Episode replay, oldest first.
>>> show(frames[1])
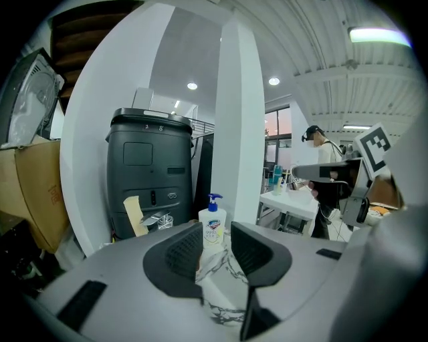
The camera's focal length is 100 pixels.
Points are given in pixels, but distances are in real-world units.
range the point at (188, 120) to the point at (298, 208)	94 centimeters
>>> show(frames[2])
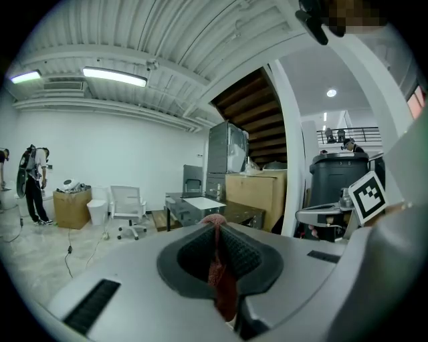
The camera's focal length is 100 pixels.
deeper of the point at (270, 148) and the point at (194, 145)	the point at (194, 145)
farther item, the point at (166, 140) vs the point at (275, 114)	the point at (166, 140)
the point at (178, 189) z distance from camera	285 centimeters
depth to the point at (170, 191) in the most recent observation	269 centimeters
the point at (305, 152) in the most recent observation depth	145 centimeters
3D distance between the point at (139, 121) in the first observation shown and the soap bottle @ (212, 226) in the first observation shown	61 centimeters
